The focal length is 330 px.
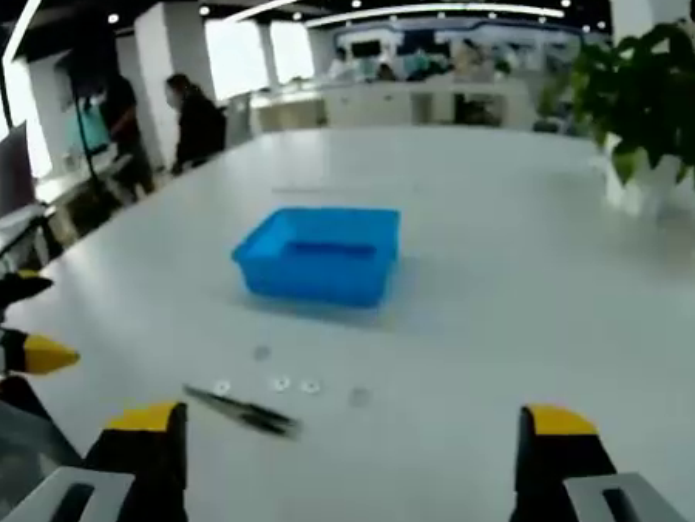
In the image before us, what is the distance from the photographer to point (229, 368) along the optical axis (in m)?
0.281

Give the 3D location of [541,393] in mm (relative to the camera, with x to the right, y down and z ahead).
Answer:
(154, 108, 214)

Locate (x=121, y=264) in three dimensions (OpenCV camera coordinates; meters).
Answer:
(-0.396, 0.012, 0.476)

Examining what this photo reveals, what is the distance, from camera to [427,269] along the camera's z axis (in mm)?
371

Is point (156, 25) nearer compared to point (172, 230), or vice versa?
point (172, 230)

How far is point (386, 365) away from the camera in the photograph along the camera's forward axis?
0.268 m

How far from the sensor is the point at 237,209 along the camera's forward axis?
593 mm

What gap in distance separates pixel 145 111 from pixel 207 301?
12.419 feet

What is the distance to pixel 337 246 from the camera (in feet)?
1.394

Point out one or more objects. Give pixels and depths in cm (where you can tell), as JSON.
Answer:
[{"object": "steel tweezers", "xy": [241, 411], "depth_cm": 24.1}, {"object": "potted plant", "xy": [655, 102]}, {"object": "blue container", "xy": [318, 252]}]

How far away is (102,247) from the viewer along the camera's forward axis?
550 millimetres

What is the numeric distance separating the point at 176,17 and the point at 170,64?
0.575 meters

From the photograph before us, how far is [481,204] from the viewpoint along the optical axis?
49.0 centimetres

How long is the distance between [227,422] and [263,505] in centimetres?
8.0

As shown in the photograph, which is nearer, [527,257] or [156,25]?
[527,257]

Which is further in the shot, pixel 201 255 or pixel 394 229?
pixel 201 255

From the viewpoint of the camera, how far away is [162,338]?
319 mm

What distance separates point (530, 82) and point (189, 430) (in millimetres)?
2658
